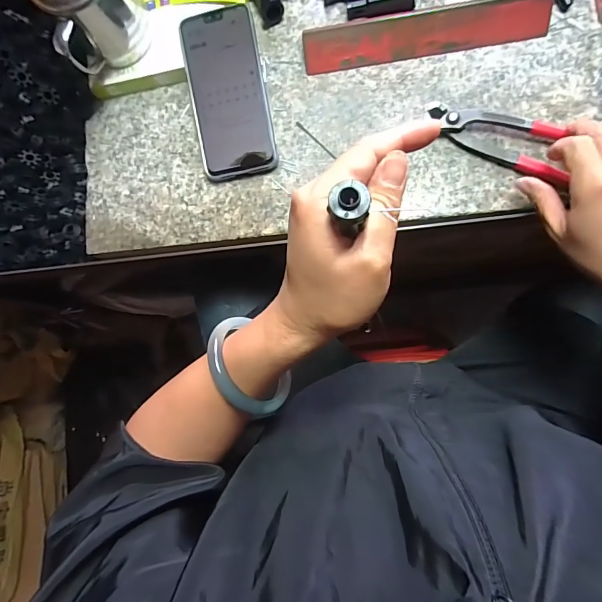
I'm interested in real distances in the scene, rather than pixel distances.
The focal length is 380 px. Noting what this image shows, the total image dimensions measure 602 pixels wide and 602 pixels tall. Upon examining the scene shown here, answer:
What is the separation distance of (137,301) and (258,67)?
0.623 meters

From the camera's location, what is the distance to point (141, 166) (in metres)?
0.413

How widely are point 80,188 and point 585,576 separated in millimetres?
521

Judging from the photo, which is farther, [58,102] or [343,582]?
[58,102]

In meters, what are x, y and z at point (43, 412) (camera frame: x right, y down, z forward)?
(-0.781, 0.339, 1.183)

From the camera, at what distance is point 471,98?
36.9cm

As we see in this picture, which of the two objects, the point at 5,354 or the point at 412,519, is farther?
the point at 5,354

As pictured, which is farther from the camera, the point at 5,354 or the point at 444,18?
the point at 5,354

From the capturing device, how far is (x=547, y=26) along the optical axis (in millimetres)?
361

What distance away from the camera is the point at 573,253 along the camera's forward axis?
302 millimetres

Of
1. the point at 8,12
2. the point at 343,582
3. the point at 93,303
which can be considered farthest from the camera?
the point at 93,303

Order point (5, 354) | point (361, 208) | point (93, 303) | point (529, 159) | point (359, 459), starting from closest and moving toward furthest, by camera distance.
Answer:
point (361, 208), point (359, 459), point (529, 159), point (93, 303), point (5, 354)

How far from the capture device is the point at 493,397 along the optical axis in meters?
0.436

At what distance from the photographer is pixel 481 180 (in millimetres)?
360

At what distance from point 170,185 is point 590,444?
0.431 meters

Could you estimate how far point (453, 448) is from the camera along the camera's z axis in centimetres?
31.5

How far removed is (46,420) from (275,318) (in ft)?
4.190

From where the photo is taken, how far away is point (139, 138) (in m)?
0.417

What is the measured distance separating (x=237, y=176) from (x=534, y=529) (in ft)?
1.208

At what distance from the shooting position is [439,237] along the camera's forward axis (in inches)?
45.30

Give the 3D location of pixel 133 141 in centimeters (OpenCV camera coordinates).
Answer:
(-18.1, -17.2, 41.8)

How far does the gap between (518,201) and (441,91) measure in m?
0.131

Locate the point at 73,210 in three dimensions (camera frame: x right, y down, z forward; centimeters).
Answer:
(-24.4, -9.8, 41.7)
